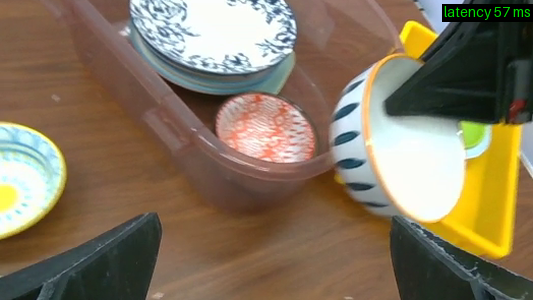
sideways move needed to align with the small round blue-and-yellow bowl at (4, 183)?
28.7 cm to the left.
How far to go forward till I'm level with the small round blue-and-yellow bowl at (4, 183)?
17.0 cm.
